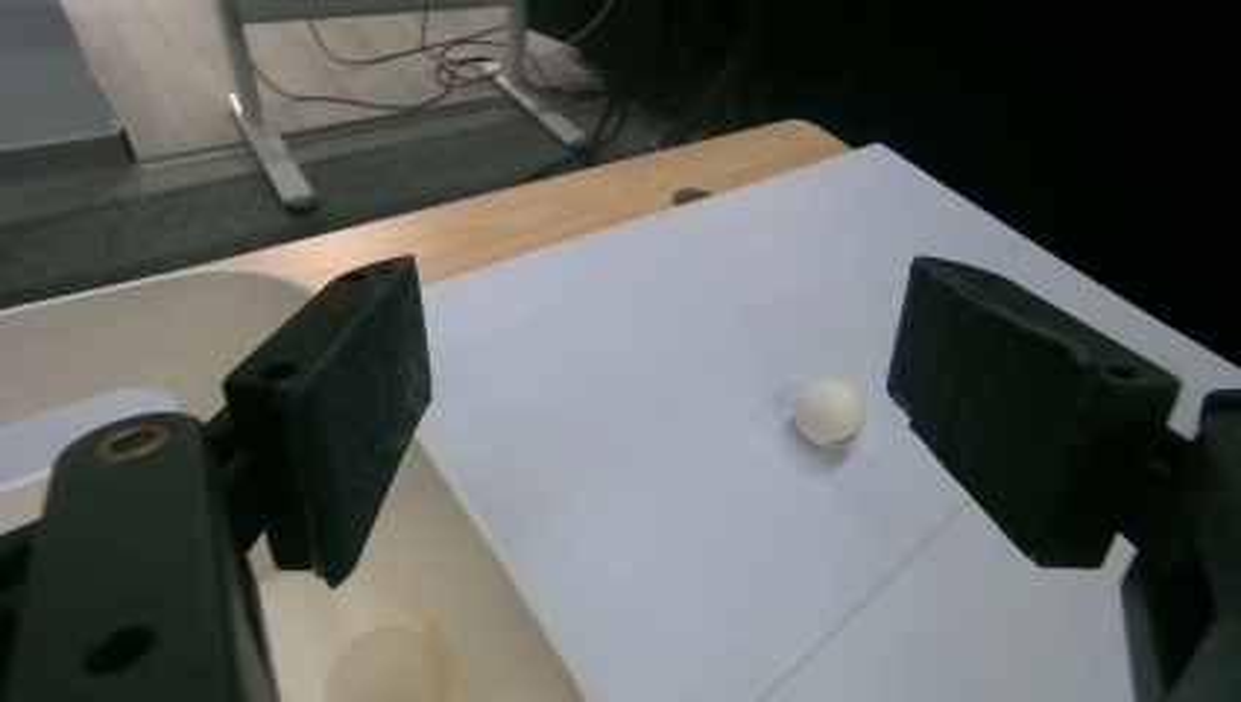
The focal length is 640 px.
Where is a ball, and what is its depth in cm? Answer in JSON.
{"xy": [826, 410], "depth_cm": 35.3}
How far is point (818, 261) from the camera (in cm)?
50.9
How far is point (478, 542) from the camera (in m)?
0.15
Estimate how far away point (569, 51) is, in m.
2.38
